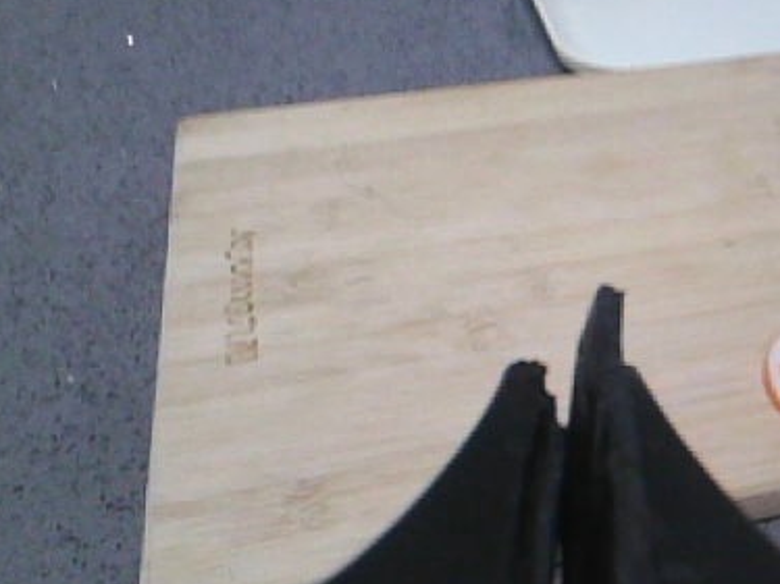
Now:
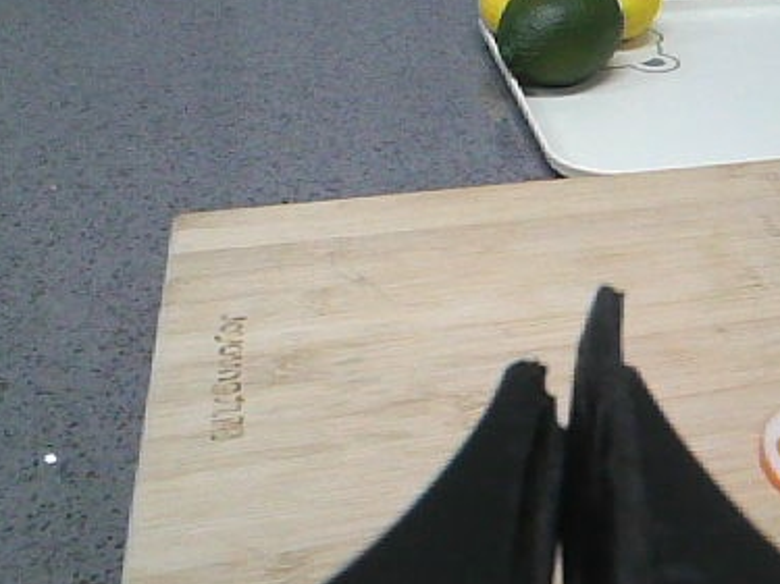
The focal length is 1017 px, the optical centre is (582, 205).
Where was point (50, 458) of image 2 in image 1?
[71, 378]
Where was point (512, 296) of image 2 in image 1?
[520, 207]
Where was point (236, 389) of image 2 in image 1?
[248, 310]
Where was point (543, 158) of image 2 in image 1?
[551, 51]
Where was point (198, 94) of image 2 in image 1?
out of view
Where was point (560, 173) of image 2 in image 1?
[568, 68]
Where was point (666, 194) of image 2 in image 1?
[676, 91]
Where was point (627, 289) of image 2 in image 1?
[635, 199]
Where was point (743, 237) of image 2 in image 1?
[754, 140]
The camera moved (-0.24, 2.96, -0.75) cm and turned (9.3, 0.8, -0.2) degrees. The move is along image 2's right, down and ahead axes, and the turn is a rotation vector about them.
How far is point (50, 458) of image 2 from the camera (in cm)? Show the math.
In image 1: (71, 378)
Lens distortion: small
Corrected for the turn = (71, 378) rotated by (-9.3, -0.8, 0.2) degrees = (30, 554)
Shift in y = 554 - 458 = 96 px
Pixels from centre = 554 - 205 = 349 px
Depth = (focal length * move down - pixels from centre * move ahead) / shift = (1017 * 2.96 - 349 * (-0.75)) / 96 = (3010.32 - (-261.75)) / 96 = 3272.07 / 96 = 34.1 cm
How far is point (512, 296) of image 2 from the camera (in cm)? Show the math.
In image 1: (520, 207)
Lens distortion: small
Corrected for the turn = (520, 207) rotated by (-9.3, -0.8, 0.2) degrees = (504, 373)
Shift in y = 373 - 296 = 77 px
Pixels from centre = 373 - 205 = 168 px
Depth = (focal length * move down - pixels from centre * move ahead) / shift = (1017 * 2.96 - 168 * (-0.75)) / 77 = (3010.32 - (-126)) / 77 = 3136.32 / 77 = 40.7 cm
